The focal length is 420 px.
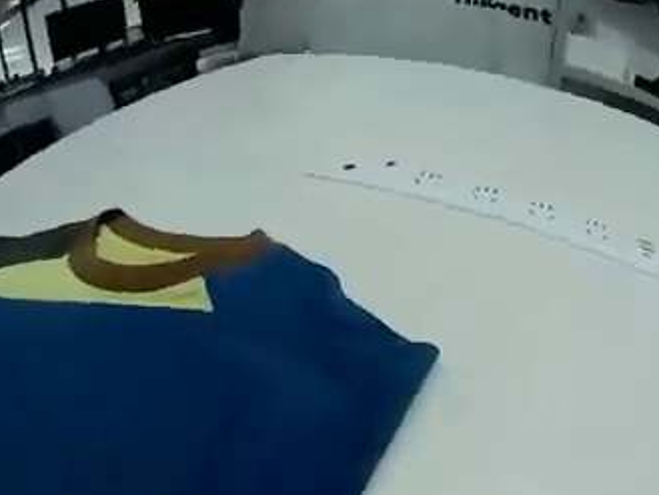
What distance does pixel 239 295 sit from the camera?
194mm

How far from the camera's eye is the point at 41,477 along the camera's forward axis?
11.2 centimetres

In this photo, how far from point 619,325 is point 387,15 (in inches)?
36.00

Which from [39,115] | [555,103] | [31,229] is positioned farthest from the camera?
[39,115]

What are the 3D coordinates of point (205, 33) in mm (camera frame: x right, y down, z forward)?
(-681, -1255, 2115)

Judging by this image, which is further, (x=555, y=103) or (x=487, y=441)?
(x=555, y=103)

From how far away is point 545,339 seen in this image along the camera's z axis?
174mm

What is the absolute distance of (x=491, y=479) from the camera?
0.393 ft

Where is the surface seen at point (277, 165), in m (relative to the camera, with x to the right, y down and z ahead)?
(-0.041, -0.068, 0.338)

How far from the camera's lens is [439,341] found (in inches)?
6.86

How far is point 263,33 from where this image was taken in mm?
2041

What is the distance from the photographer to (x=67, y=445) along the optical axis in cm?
12.4

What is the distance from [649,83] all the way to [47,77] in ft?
10.280

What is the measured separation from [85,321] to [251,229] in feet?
0.368

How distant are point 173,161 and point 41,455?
29.7 cm

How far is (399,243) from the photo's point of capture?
23.8cm

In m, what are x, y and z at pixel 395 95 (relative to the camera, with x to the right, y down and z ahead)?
(0.084, -0.206, 0.533)

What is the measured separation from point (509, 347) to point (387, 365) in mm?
59

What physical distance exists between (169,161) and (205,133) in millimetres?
74

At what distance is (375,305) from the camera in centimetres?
19.4

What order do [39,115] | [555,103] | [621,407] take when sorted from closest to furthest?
[621,407] < [555,103] < [39,115]

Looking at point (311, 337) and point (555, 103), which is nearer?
point (311, 337)
